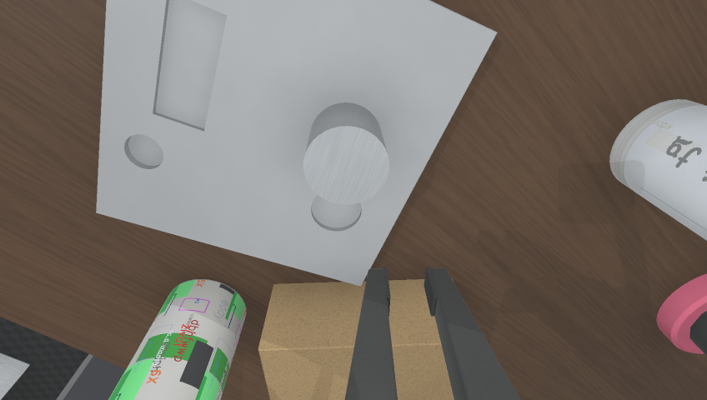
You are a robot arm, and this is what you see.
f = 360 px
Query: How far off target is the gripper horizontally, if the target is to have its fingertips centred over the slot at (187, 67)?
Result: about 12 centimeters
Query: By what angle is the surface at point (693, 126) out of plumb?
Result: about 0 deg
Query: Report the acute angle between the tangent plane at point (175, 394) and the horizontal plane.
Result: about 90 deg
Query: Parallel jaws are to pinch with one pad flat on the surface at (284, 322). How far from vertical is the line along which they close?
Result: about 90 deg
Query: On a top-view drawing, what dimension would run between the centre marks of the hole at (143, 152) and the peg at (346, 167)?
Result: about 13 centimeters
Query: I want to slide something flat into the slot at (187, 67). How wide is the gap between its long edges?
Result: about 3 centimeters
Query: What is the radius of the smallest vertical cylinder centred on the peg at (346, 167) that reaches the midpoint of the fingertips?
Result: about 2 centimeters
